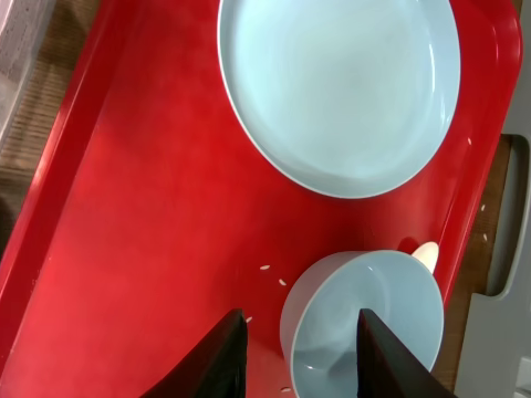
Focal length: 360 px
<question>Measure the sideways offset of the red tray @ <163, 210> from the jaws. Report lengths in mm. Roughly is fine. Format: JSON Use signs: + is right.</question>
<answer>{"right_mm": -82}</answer>
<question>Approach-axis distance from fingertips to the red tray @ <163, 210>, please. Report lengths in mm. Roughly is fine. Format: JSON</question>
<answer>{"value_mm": 114}</answer>
